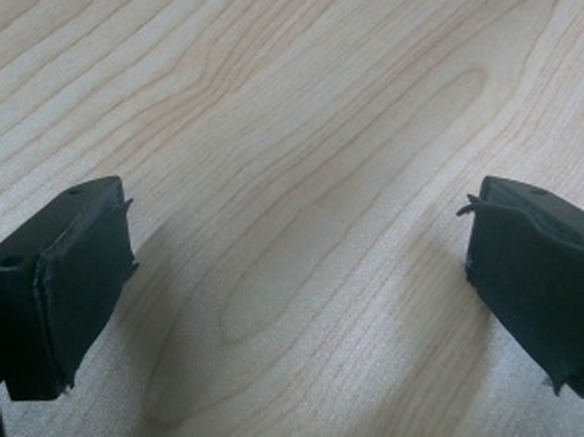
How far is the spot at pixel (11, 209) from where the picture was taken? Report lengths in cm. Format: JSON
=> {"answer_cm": 10.7}
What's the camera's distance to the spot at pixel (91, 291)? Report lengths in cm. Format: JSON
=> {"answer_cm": 7.4}
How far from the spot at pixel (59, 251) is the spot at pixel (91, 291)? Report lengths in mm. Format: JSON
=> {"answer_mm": 12}
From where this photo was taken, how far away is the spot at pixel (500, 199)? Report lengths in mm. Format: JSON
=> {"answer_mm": 84}
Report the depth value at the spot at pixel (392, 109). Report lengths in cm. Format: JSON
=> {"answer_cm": 12.6}
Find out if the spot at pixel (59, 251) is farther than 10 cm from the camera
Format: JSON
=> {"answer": false}
